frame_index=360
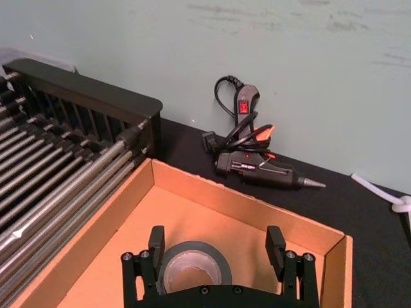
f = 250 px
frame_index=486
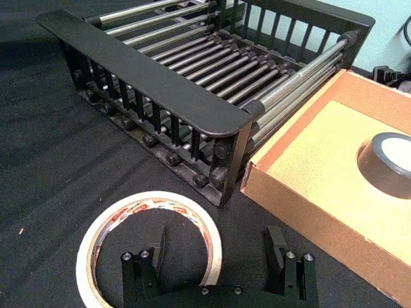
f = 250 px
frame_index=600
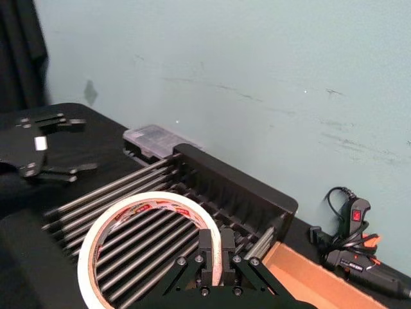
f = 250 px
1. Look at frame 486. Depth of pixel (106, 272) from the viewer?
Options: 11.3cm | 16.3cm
16.3cm
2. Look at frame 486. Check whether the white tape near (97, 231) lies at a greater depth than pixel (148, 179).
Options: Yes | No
No
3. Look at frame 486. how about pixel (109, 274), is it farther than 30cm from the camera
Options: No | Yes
No
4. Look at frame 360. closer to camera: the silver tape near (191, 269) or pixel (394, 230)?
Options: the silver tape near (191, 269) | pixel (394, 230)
the silver tape near (191, 269)
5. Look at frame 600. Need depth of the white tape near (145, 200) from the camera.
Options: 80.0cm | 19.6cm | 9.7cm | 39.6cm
19.6cm
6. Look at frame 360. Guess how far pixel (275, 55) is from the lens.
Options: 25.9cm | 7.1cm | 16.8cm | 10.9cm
25.9cm
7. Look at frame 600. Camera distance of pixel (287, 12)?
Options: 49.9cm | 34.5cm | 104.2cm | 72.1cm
34.5cm
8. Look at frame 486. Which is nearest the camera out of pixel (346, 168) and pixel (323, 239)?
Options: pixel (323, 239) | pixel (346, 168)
pixel (323, 239)
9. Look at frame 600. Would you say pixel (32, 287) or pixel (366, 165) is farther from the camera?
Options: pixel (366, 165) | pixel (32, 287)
pixel (366, 165)
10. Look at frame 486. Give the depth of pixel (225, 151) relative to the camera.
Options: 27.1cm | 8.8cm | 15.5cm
15.5cm
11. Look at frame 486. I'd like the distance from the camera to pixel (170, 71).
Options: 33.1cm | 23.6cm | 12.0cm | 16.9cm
16.9cm
